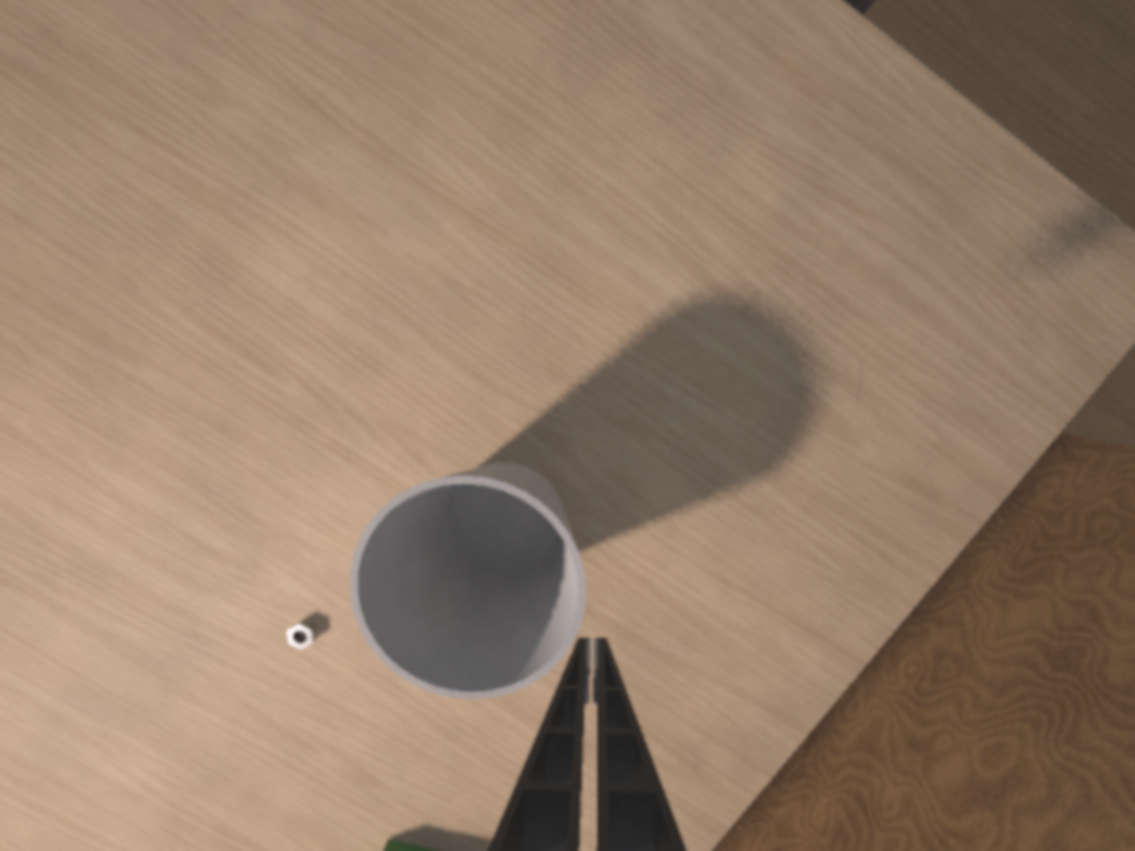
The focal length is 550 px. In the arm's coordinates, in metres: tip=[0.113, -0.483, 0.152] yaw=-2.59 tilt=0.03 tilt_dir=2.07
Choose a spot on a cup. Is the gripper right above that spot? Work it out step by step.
Cup: at (470, 581)
Spot straight below the gripper: (595, 503)
Offset right in the image ≈ -0.063 m
Offset up in the image ≈ -0.038 m
Image right, in the arm's axes = (cos(yaw), sin(yaw)) = (cos(-2.59), sin(-2.59)) = (-0.852, -0.524)
Image up, in the arm's axes = (-sin(yaw), cos(yaw)) = (0.524, -0.852)
Move = offset right · image right + offset up · image up = -0.063 · (-0.852, -0.524) + (-0.038) · (0.524, -0.852) = (0.034, 0.065) m
Goal = tip + move = (0.113, -0.483) + (0.034, 0.065) = (0.147, -0.418) m
Length of the move = √(0.034² + 0.065²) = 0.073 m
Lined up (within 0.02 m)? 0.073 ≥ 0.02, so no
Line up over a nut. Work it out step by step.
Nut: at (299, 638)
Spot straight below the gripper: (595, 503)
Offset right in the image ≈ -0.162 m
Offset up in the image ≈ -0.080 m
Image right, in the arm's axes = (cos(yaw), sin(yaw)) = (cos(-2.59), sin(-2.59)) = (-0.852, -0.524)
Image up, in the arm's axes = (-sin(yaw), cos(yaw)) = (0.524, -0.852)
Move = offset right · image right + offset up · image up = -0.162 · (-0.852, -0.524) + (-0.080) · (0.524, -0.852) = (0.096, 0.153) m
Goal = tip + move = (0.113, -0.483) + (0.096, 0.153) = (0.209, -0.330) m
Length of the move = √(0.096² + 0.153²) = 0.181 m
Already lined up (within 0.02 m)? 0.181 ≥ 0.02, so no
